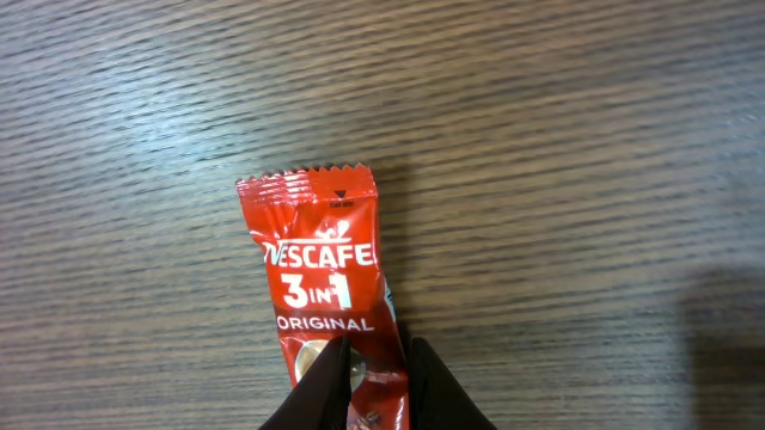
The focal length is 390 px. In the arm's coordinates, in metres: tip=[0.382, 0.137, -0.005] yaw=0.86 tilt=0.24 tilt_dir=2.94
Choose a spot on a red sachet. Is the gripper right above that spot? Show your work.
Red sachet: pixel (308, 207)
Going straight down, the gripper lands at: (377, 356)
Offset right in the image ≈ -0.016 m
Offset up in the image ≈ 0.037 m
Image right, in the arm's axes = (cos(yaw), sin(yaw)) = (cos(0.86), sin(0.86)) = (0.652, 0.758)
Image up, in the arm's axes = (-sin(yaw), cos(yaw)) = (-0.758, 0.652)
Move = offset right × image right + offset up × image up = -0.016 × (0.652, 0.758) + 0.037 × (-0.758, 0.652) = (-0.038, 0.012) m
Goal = tip + move = (0.382, 0.137) + (-0.038, 0.012) = (0.344, 0.149) m
Length of the move = √((-0.038)² + 0.012²) = 0.040 m
Lined up (within 0.02 m)? 0.040 ≥ 0.02, so no
